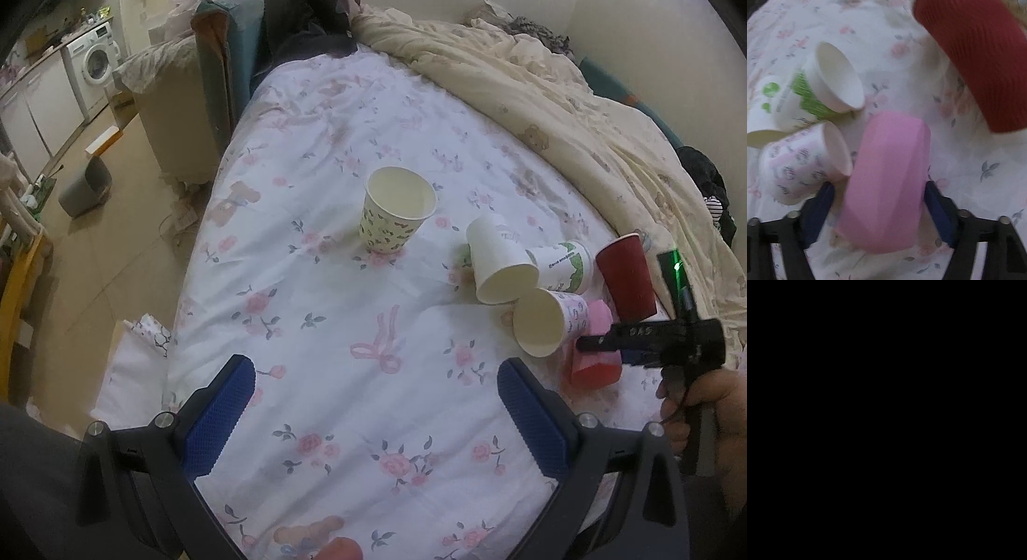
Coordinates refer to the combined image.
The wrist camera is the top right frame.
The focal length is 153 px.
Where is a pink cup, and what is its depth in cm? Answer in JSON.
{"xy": [885, 180], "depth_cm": 9.1}
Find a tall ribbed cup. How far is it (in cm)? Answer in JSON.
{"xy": [984, 61], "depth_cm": 6.9}
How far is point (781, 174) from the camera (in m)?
0.105
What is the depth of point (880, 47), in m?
0.148
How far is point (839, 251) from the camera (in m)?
0.147
